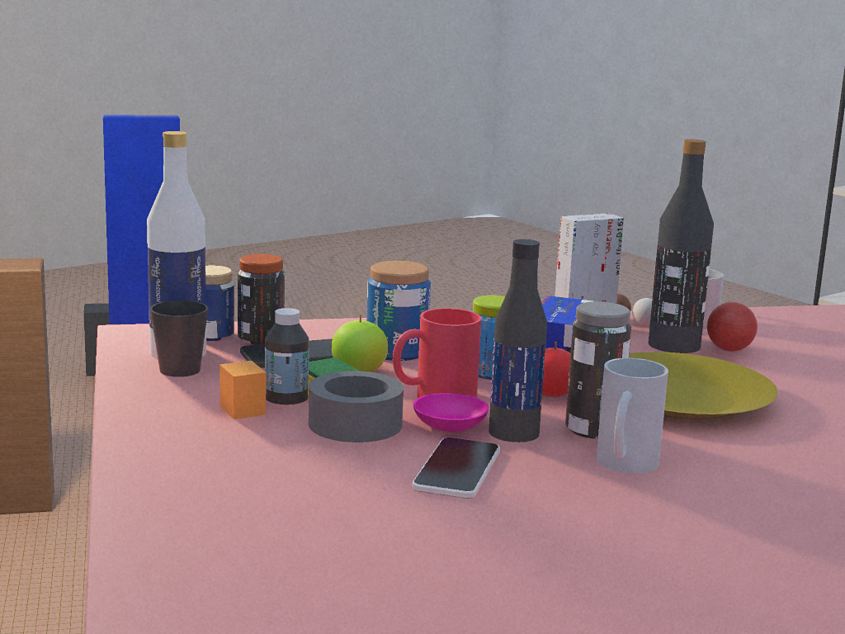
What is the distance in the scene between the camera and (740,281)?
5.38 meters

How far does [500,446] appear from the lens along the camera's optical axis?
144.3cm

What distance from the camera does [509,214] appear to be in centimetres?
648.2

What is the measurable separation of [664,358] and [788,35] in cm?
367.7

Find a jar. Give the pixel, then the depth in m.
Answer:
(589,359), 1.447 m

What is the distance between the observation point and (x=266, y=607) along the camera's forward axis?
1.07 metres

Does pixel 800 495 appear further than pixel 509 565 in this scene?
Yes

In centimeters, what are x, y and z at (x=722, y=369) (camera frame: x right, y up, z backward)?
(40.4, -7.1, -169.2)

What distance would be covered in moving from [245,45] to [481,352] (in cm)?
409.5

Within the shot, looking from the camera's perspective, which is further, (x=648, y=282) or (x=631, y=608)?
(x=648, y=282)

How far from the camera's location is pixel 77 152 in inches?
201.25

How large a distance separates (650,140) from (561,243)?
3.96m

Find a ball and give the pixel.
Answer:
[643,311]

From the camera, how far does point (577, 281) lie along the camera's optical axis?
1.84 m

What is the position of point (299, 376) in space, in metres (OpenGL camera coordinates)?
(-0.150, -0.073, -1.541)

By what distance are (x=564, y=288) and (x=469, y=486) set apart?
0.61 meters

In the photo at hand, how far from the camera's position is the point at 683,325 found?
1797mm

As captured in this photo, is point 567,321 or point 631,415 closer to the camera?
point 631,415

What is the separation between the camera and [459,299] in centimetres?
497.6
